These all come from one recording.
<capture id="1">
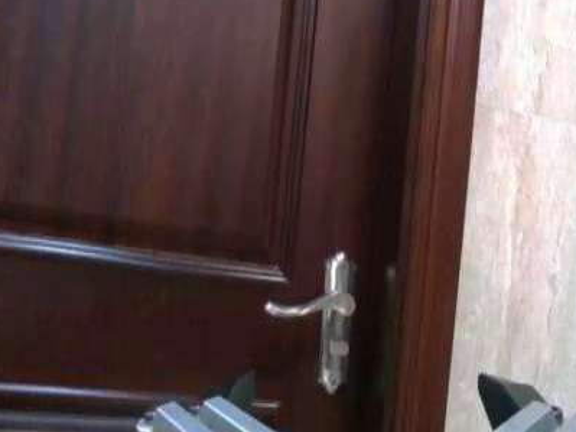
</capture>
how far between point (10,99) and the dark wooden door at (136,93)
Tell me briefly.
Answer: I'd say 5.5 inches.
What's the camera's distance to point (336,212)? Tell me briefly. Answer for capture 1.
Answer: Maybe 25.3 inches.
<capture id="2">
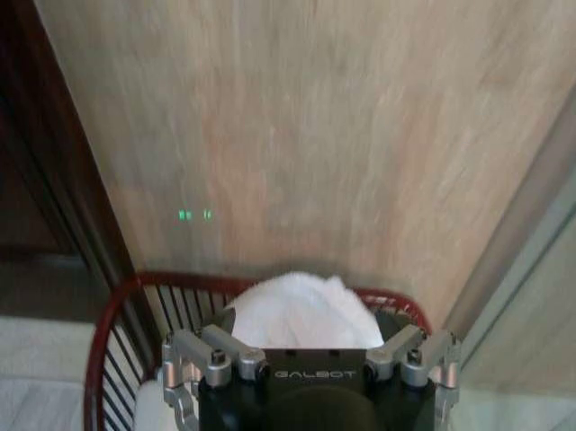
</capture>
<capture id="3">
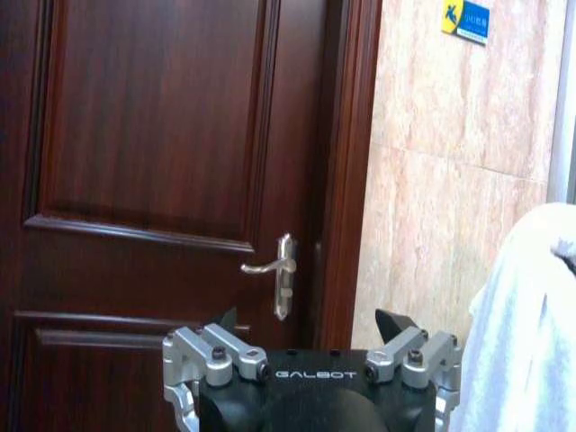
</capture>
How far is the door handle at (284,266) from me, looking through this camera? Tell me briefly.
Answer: Depth: 24.3 inches.
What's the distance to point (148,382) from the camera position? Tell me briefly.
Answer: Roughly 23.2 inches from the viewpoint.
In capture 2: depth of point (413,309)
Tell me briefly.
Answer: 16.8 inches or so.
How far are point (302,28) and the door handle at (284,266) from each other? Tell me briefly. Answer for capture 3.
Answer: It comes to 15.7 inches.
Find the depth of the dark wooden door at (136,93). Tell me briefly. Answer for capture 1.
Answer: Maybe 24.1 inches.
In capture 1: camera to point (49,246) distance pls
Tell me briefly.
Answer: Close to 23.6 inches.
